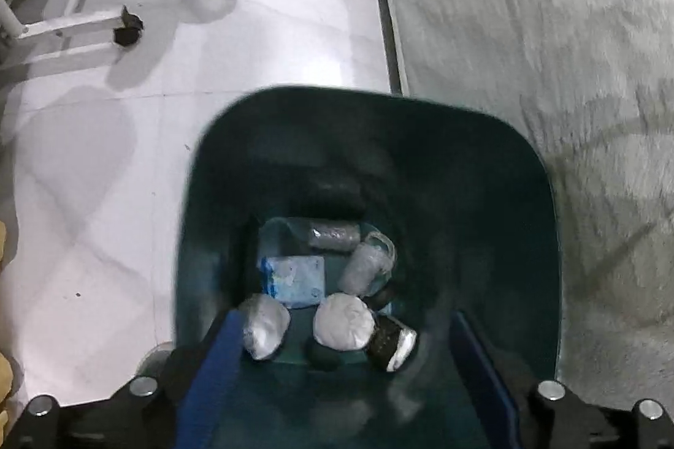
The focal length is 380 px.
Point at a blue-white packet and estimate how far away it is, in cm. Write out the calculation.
Position in the image: (292, 279)
Edge pixels: (264, 284), (325, 281)
Size in pixels = √((325 - 264)² + (284 - 281)²) = 61 px
Actual size ≈ 7.3 cm
Depth = focal length × actual size / size in pixels = 380 × 7.3 / 61 = 45.5 cm
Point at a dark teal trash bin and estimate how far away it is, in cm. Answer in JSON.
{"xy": [501, 190], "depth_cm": 26.8}
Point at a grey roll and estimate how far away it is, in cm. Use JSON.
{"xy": [332, 237], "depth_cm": 45.9}
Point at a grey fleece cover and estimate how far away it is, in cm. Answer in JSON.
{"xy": [593, 24], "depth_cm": 17.0}
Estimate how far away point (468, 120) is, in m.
0.234
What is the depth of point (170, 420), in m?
0.065
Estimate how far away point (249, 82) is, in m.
0.502
